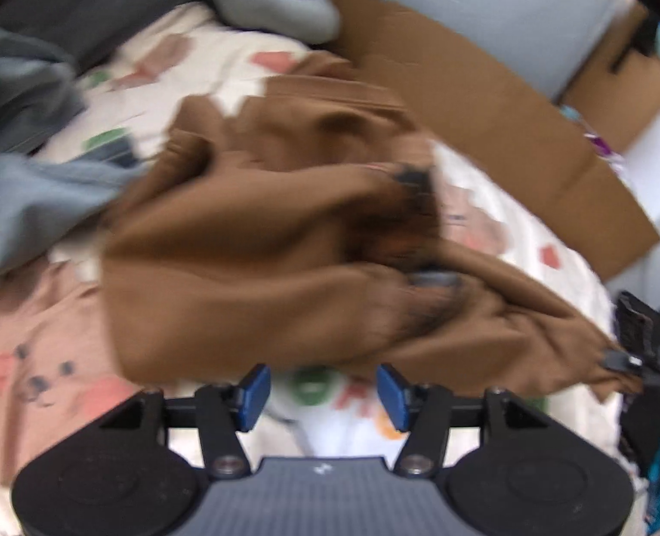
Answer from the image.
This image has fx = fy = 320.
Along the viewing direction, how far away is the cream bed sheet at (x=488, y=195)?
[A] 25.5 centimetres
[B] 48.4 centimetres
[B] 48.4 centimetres

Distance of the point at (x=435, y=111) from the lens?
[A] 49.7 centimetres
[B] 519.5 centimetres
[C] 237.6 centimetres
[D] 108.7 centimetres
[A] 49.7 centimetres

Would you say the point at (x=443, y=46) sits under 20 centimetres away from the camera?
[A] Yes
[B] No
[B] No

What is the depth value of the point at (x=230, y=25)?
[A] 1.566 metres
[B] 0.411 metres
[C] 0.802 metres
[B] 0.411 metres

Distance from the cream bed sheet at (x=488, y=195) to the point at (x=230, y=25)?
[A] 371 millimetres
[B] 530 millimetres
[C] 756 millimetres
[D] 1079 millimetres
[B] 530 millimetres

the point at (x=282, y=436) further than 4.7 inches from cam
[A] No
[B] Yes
[B] Yes

